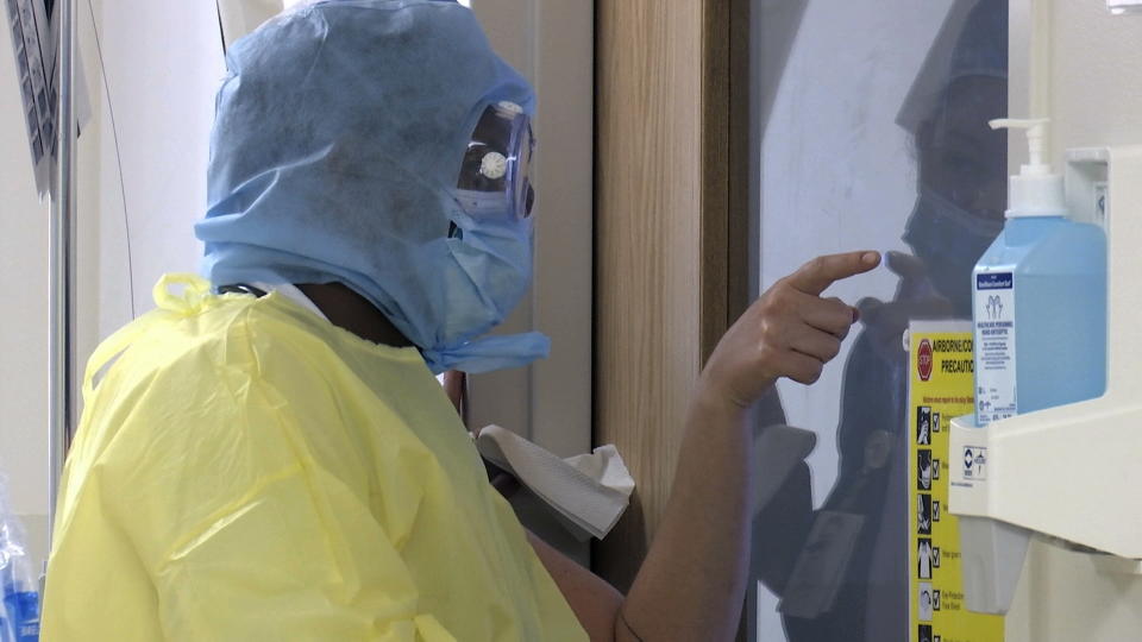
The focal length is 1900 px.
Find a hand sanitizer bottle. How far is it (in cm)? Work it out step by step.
Location: (1039, 300)
Endpoints: (1034, 409), (1043, 119)
Span in the image = √((1043 - 1034)² + (409 - 119)²) = 290 px
Real span ≈ 20.0 cm
Depth = focal length · real span / span in the image = 1900 · 20.0 / 290 = 131.0 cm
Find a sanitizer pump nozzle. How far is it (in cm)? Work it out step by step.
Location: (1034, 175)
Endpoints: (1022, 119), (1042, 215)
Span in the image = √((1042 - 1022)² + (215 - 119)²) = 98 px
Real span ≈ 6.8 cm
Depth = focal length · real span / span in the image = 1900 · 6.8 / 98 = 131.8 cm
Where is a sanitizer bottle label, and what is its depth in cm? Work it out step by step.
Location: (995, 346)
Endpoints: (995, 272), (995, 420)
Span in the image = 420 - 272 = 148 px
Real span ≈ 10.1 cm
Depth = focal length · real span / span in the image = 1900 · 10.1 / 148 = 129.7 cm
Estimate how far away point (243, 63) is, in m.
1.946
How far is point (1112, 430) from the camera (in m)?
1.278
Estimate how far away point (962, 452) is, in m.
1.337
